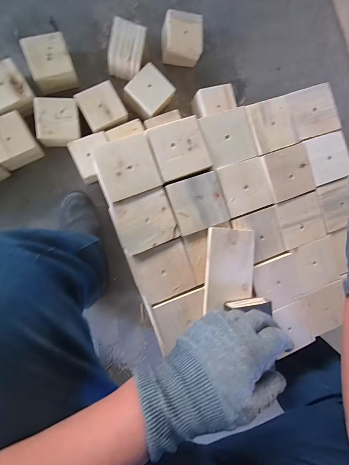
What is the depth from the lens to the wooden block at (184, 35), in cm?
71.5
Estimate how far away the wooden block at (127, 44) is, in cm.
67.9
